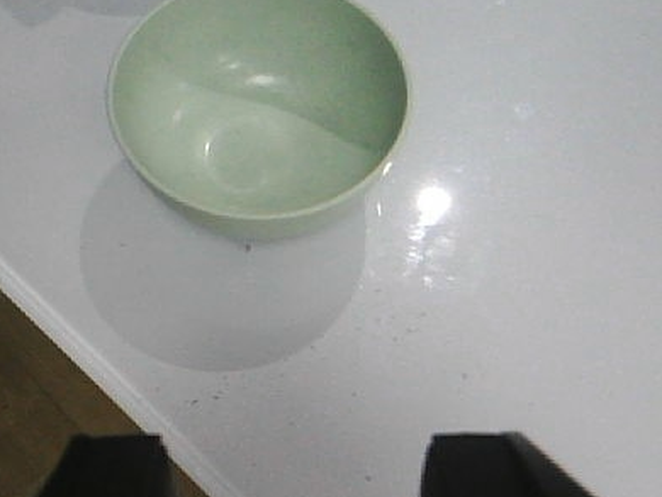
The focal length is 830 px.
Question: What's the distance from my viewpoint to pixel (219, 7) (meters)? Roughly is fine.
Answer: about 0.40 m

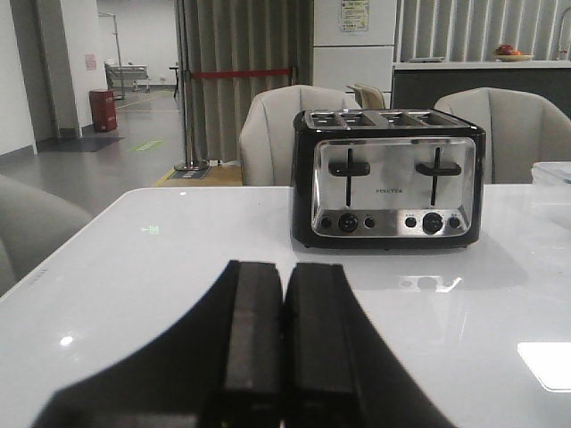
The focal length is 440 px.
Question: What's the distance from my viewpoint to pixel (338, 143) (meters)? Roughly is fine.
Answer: about 0.58 m

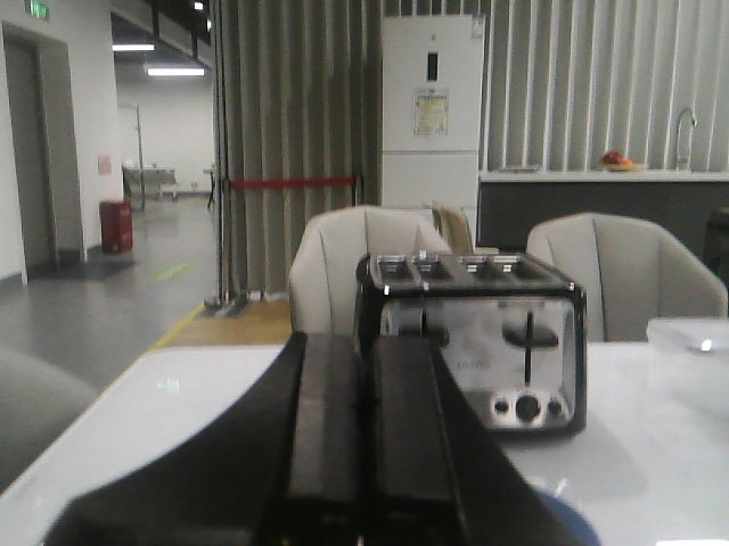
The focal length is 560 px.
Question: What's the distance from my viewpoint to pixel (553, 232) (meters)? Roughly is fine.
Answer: about 1.40 m

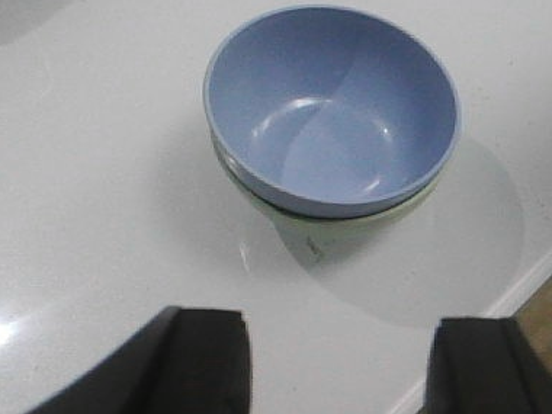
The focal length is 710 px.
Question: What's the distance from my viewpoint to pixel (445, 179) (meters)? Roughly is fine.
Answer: about 0.42 m

